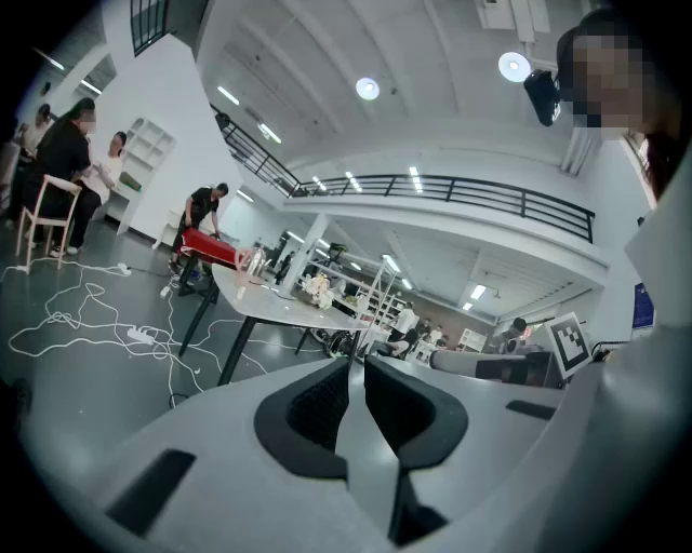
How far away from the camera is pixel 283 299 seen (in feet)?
3.087

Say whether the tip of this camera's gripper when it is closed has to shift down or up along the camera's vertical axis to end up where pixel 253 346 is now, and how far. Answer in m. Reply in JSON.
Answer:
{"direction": "down", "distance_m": 0.671}

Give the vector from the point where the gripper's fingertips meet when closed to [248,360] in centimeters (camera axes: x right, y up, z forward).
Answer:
(-92.3, -68.7, 109.7)

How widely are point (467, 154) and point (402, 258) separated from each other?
10.130 ft

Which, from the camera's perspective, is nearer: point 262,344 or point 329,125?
point 262,344

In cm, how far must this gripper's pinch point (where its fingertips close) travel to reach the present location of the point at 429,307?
705.5

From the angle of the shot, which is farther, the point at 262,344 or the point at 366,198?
the point at 366,198

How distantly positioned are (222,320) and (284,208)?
4.537 metres

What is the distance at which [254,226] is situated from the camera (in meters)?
5.478

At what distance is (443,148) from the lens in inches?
119.31

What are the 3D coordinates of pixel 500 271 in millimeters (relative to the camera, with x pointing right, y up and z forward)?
(2949, 90, 2632)

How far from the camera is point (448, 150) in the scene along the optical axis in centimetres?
297.9

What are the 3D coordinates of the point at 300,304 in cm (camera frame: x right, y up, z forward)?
(-34.8, -18.6, 105.3)

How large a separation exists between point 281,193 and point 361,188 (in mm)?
2958

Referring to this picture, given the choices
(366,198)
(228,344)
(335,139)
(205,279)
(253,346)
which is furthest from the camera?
(335,139)

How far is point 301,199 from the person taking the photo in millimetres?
4553

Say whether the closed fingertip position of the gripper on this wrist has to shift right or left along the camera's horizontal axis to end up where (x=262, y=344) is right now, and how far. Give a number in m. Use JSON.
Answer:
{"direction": "left", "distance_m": 1.001}

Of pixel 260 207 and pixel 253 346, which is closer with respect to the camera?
pixel 253 346

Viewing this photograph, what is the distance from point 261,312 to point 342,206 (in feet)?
11.338

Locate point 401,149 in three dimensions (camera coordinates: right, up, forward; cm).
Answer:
(135.5, 350.4, 376.9)

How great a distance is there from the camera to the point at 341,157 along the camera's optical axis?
501.2 cm

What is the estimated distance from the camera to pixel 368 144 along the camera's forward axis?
172.60 inches

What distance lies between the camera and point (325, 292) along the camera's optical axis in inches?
45.35

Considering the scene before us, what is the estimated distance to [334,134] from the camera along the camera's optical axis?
196.06 inches

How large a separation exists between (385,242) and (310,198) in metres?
2.449

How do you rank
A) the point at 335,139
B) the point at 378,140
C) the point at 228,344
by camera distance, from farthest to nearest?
the point at 335,139, the point at 378,140, the point at 228,344

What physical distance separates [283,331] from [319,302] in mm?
1476
